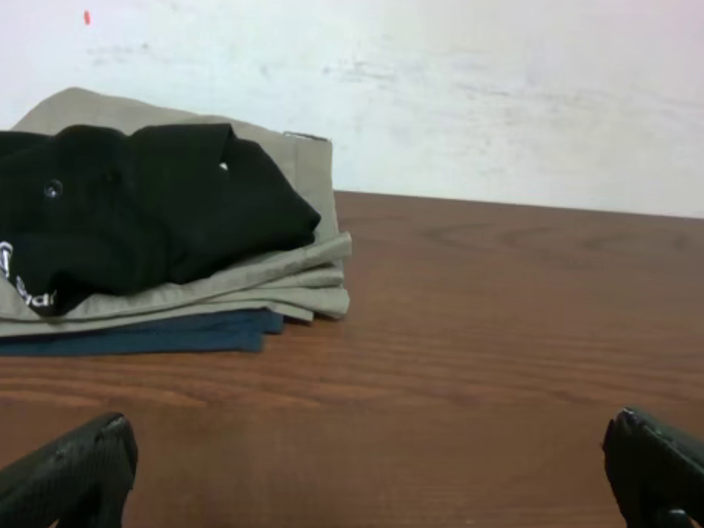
Looking through the camera, the point at (54,377) is about 31.8cm away.
The black shirt @ (126,207) lies at roughly 35.0cm from the camera.
The straight-line distance between the black shirt @ (126,207) and the point at (265,277) is 10.7cm.
From the viewpoint of this photo, the point at (265,277) is 35.8cm away.
Weighing the point at (159,187) against the point at (158,401) for camera distance, the nearer is the point at (158,401).
Seen from the camera, the point at (92,395) lies at a depth of 31.0cm.
The distance between the lens and the point at (314,234) is 40.9cm.
The point at (28,25) is at a depth of 49.9cm.
